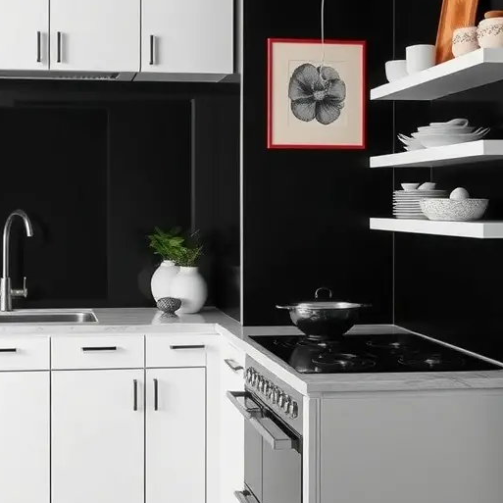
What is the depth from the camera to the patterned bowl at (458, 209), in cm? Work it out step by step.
Opposite edges: (420, 207), (488, 207)
True size across the line of sight ≈ 20.2 cm
Apparent size = 488 - 420 = 68 px
Focal length ≈ 1050 px
Depth = focal length × true size / apparent size = 1050 × 20.2 / 68 = 311.9 cm
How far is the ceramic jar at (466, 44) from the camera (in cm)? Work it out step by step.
Opposite edges: (464, 27), (464, 55)
True size across the line of sight ≈ 8.5 cm
Apparent size = 55 - 27 = 28 px
Depth = focal length × true size / apparent size = 1050 × 8.5 / 28 = 318.8 cm
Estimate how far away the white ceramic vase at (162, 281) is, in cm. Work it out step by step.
Opposite edges: (166, 260), (162, 298)
True size across the line of sight ≈ 17.0 cm
Apparent size = √((166 - 162)² + (298 - 260)²) = 38 px
Depth = focal length × true size / apparent size = 1050 × 17.0 / 38 = 469.7 cm
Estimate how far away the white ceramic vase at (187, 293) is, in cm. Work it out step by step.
Opposite edges: (188, 266), (188, 314)
True size across the line of sight ≈ 20.9 cm
Apparent size = 314 - 266 = 48 px
Depth = focal length × true size / apparent size = 1050 × 20.9 / 48 = 457.2 cm
